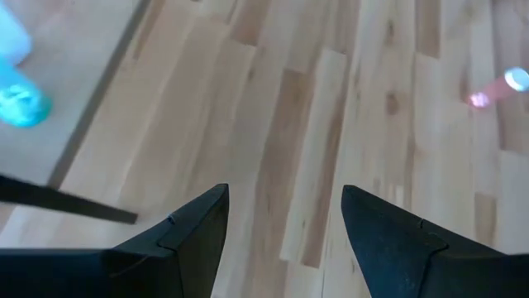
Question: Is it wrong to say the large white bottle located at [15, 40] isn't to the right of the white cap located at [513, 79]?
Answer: no

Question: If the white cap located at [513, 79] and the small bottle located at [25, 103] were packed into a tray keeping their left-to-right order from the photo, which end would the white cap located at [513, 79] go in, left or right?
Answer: right

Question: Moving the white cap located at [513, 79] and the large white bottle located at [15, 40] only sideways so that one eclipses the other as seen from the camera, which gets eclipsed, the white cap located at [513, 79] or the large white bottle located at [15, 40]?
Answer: the white cap

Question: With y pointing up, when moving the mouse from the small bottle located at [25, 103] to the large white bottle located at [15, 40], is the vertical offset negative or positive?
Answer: positive

